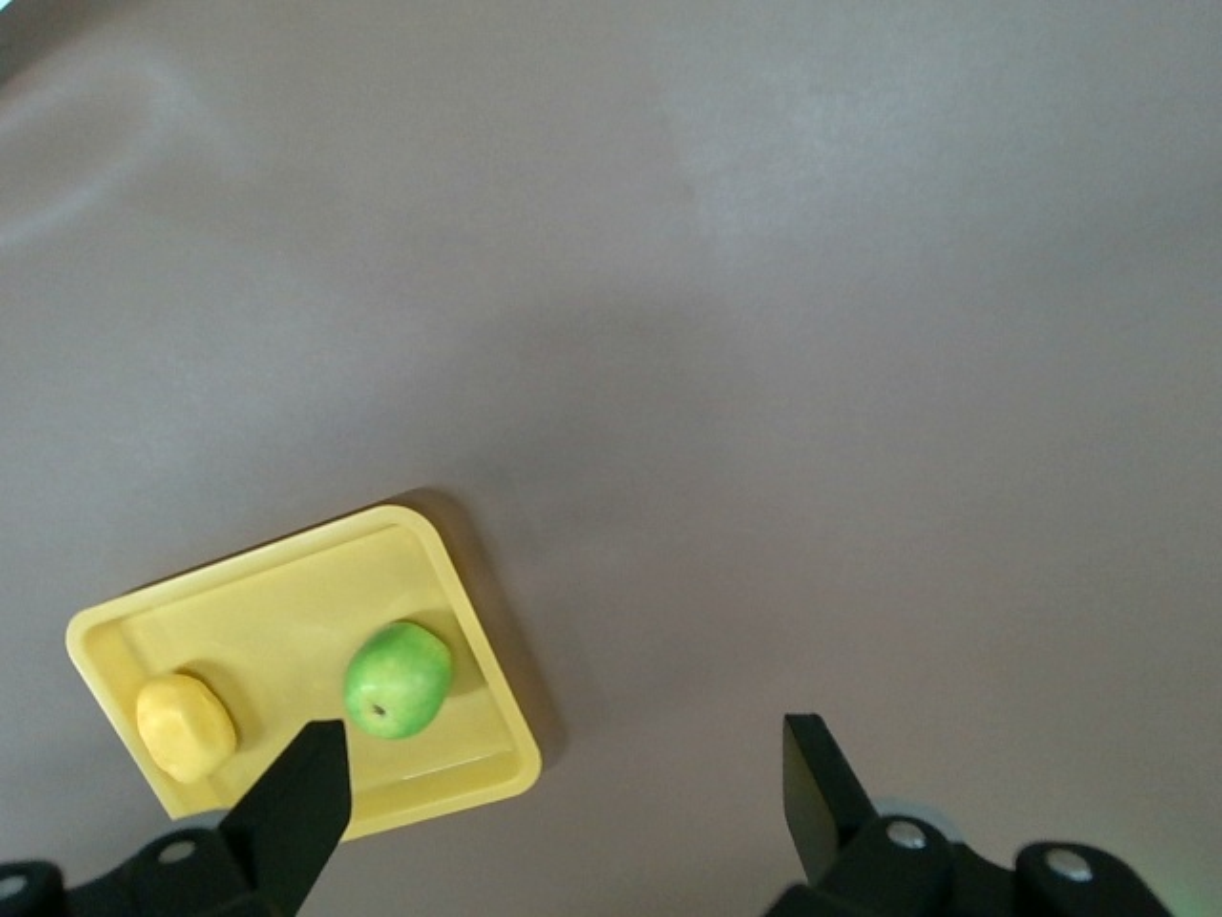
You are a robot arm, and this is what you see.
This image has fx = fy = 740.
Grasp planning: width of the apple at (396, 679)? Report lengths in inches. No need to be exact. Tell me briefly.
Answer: 3 inches wide.
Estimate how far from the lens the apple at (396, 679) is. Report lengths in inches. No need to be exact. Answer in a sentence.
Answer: The apple at (396, 679) sits about 21 inches away.
